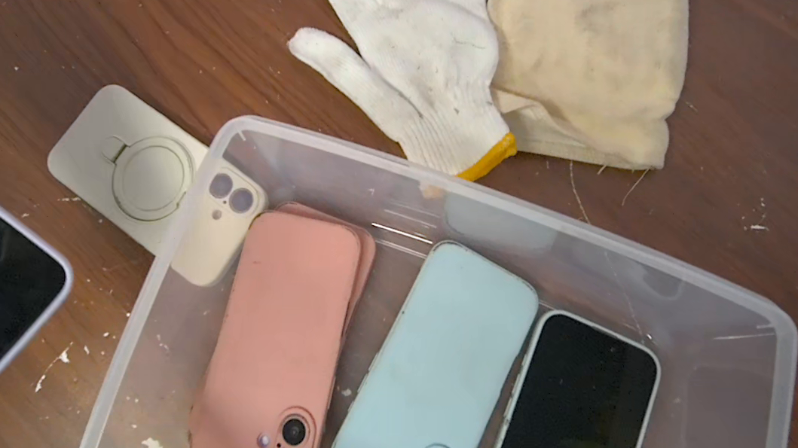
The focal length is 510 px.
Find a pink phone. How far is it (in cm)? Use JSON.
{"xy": [257, 415], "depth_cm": 29.6}
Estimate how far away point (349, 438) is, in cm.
29.6
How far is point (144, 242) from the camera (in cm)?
34.2
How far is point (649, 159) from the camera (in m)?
0.338
